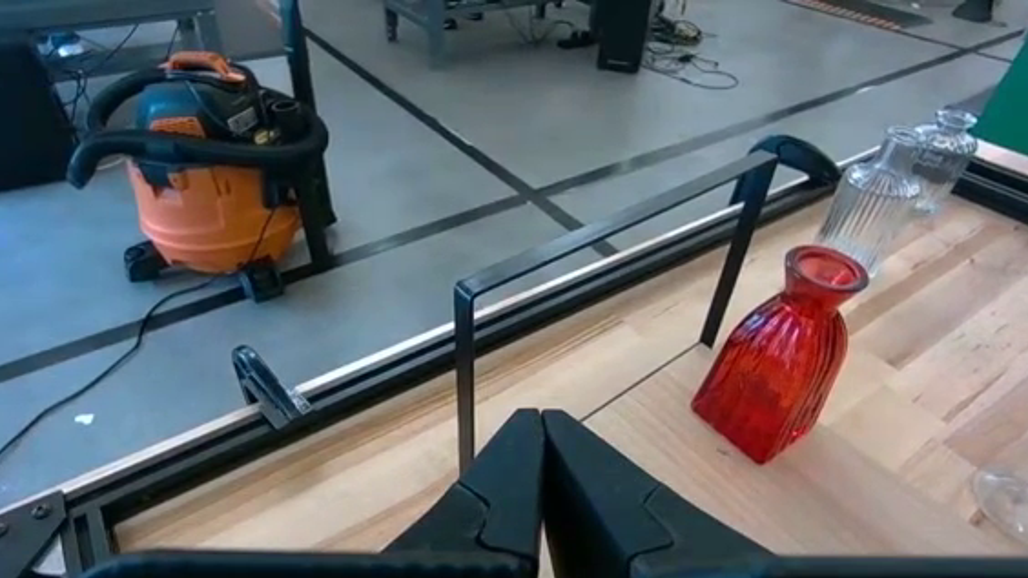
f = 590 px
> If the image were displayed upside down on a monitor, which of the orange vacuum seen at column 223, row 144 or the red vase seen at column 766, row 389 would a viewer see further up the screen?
the red vase
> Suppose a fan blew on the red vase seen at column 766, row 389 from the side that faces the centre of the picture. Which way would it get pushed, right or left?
right
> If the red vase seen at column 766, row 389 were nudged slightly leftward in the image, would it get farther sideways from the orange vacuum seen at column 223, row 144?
no
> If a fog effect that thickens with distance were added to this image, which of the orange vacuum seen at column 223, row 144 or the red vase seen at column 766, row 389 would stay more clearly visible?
the red vase
